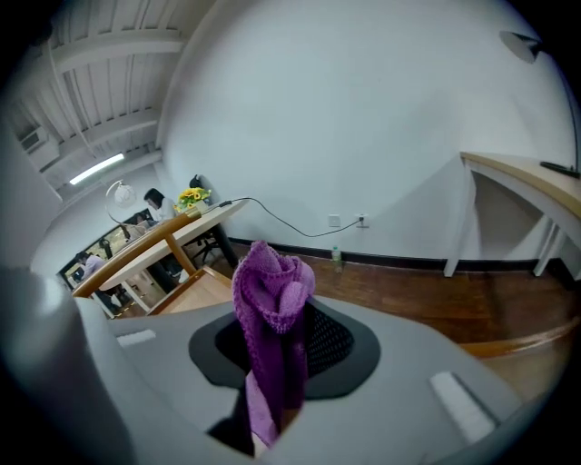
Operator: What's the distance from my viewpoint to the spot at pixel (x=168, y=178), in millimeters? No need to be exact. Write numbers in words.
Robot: Two thousand five hundred sixty-three millimetres.
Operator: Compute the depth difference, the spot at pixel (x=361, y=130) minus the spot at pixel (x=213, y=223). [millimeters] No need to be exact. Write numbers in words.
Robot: One hundred forty-four millimetres.
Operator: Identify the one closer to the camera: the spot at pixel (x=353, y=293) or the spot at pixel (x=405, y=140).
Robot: The spot at pixel (x=405, y=140).
